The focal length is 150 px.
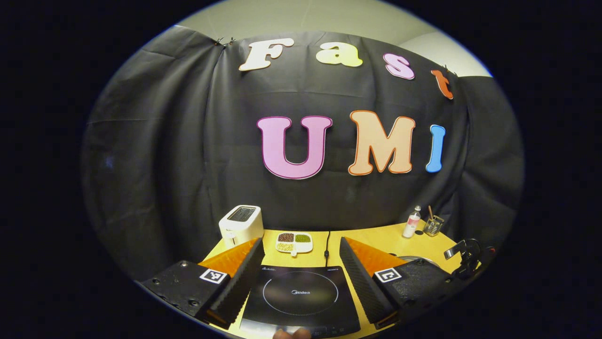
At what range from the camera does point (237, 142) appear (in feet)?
2.051

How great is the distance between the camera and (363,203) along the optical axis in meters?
0.662

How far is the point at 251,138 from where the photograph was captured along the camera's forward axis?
0.622 m

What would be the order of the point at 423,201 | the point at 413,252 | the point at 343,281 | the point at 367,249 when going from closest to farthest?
the point at 367,249 < the point at 343,281 < the point at 413,252 < the point at 423,201

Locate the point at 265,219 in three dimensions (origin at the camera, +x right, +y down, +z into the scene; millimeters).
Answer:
(-176, 265, 695)

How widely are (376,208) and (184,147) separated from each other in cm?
97.7

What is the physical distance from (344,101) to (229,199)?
2.444ft

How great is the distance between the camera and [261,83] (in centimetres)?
57.1

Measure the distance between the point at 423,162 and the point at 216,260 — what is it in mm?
907

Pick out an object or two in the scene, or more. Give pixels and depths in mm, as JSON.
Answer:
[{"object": "toaster", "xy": [241, 225], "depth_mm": 475}]

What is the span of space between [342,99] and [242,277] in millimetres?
694

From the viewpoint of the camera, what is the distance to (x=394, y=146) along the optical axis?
0.580 metres

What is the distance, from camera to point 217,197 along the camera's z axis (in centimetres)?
66.0

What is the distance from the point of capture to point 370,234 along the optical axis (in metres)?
0.637

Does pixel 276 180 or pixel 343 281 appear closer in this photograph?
pixel 343 281

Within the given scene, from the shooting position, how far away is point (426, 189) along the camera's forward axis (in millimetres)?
646

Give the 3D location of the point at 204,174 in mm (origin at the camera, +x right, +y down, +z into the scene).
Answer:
(-477, 14, 631)

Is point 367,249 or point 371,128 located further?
point 371,128
